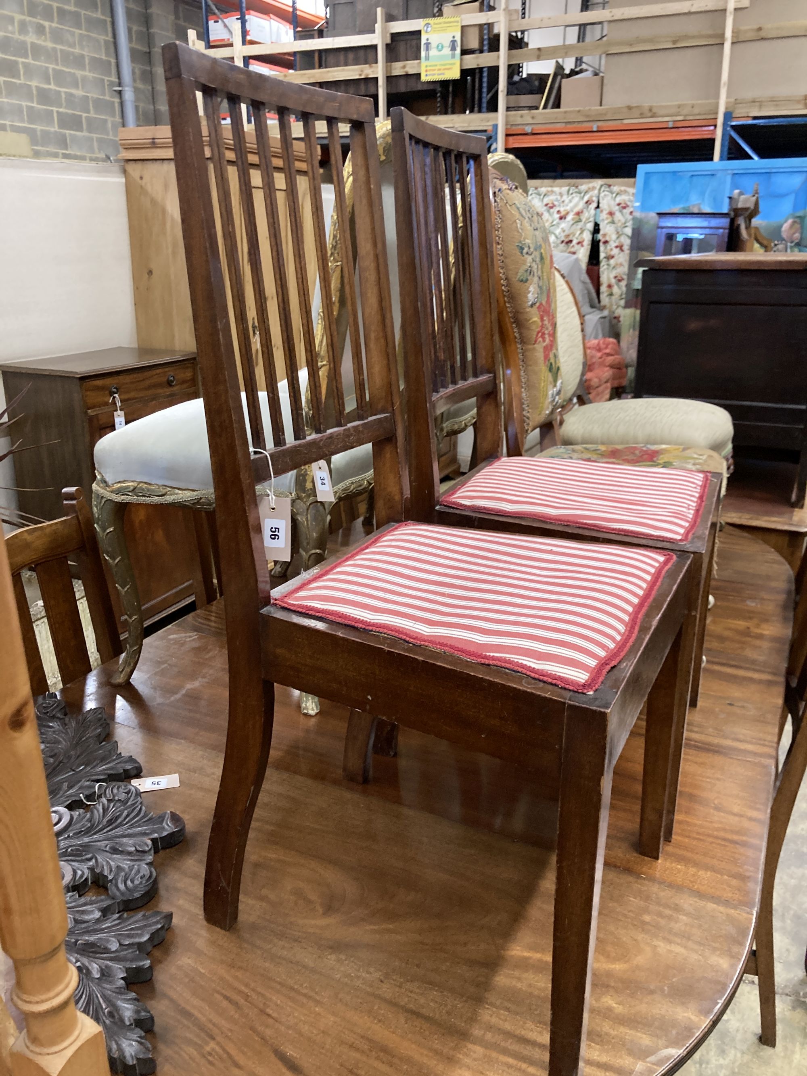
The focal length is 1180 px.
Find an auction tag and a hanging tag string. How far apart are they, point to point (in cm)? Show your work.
Auction tag: at (277, 527), depth ≈ 113.5 cm
Hanging tag string: at (270, 473), depth ≈ 106.6 cm
Difference in the image plane ≈ 4.9 cm
Depth difference = 113.5 - 106.6 = 6.9 cm
Distance = sqrt(difference in the image plane^2 + depth difference^2) = sqrt(4.9^2 + 6.9^2) = 8.5 cm
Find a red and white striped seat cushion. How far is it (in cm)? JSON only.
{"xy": [492, 597], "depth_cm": 102.9}
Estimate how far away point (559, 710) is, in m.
0.897
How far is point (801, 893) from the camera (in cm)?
164.8
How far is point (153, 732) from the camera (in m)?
1.376
